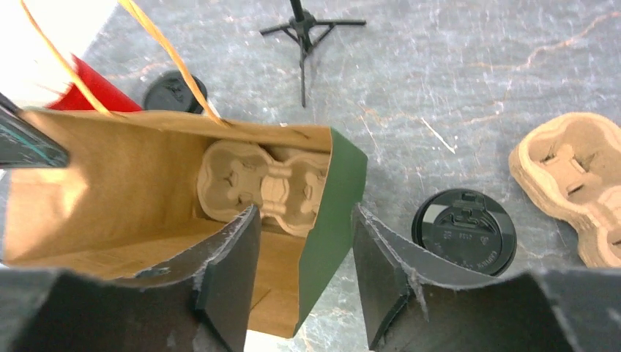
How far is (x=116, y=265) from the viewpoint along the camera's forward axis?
23.7 centimetres

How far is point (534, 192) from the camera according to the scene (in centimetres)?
34.1

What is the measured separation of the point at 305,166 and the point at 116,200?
0.20 meters

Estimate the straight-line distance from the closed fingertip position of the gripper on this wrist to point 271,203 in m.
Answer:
0.23

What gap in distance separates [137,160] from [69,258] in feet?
0.32

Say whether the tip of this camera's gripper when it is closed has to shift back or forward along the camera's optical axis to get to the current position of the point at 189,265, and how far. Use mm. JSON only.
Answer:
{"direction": "back", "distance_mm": 70}

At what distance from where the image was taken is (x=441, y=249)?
28.3 centimetres

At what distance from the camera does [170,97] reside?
413 mm

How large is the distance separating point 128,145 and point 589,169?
0.49 m

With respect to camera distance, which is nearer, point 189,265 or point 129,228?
point 189,265

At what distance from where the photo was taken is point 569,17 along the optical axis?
18.61 inches

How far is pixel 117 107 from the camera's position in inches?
19.03

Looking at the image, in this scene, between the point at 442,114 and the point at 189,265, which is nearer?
the point at 189,265

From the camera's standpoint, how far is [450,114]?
45.5 cm

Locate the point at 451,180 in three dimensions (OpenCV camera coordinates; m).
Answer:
(0.190, 0.004, 0.421)

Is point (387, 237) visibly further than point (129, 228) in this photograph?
No

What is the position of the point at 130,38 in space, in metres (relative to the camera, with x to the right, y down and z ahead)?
(-0.373, -0.290, 0.657)

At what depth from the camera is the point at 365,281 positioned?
0.11m

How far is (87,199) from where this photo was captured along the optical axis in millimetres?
250

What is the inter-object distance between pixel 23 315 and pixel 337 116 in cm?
47.7

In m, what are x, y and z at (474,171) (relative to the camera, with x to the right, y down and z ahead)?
(0.221, -0.008, 0.419)

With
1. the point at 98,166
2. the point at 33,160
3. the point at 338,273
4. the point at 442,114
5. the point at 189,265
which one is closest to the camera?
the point at 189,265

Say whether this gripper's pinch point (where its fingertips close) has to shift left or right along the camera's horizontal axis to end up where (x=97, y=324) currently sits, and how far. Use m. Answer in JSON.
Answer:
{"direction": "left", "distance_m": 0.024}

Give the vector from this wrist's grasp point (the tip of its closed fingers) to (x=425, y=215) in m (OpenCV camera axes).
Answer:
(0.110, 0.019, 0.145)

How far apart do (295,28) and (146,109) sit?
0.25m

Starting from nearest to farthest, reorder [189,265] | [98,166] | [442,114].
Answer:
1. [189,265]
2. [98,166]
3. [442,114]

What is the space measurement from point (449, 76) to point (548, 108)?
0.14 meters
